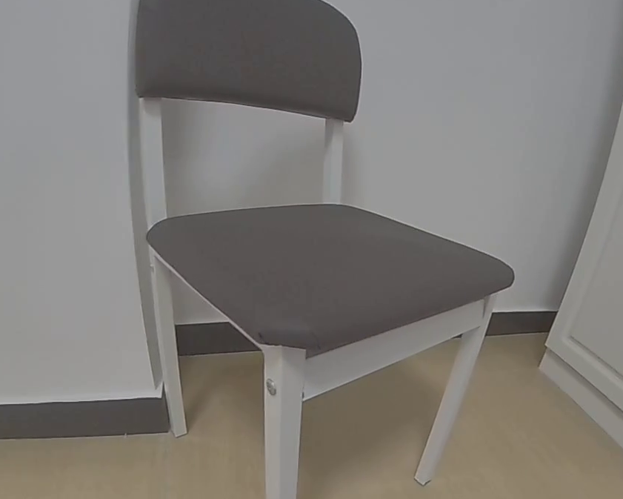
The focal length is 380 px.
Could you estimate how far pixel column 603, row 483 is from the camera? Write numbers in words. Six hundred one millimetres
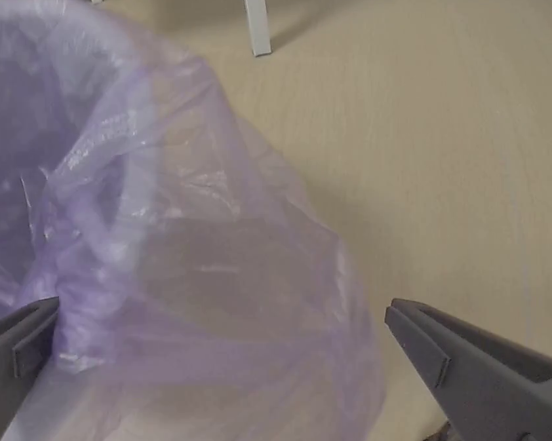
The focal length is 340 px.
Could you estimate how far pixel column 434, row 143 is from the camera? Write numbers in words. Three hundred seventy-one millimetres
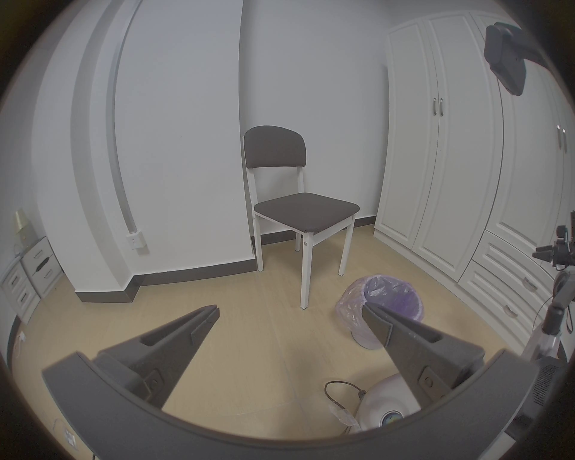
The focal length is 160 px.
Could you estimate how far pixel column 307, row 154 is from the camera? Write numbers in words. One thousand twenty-five millimetres
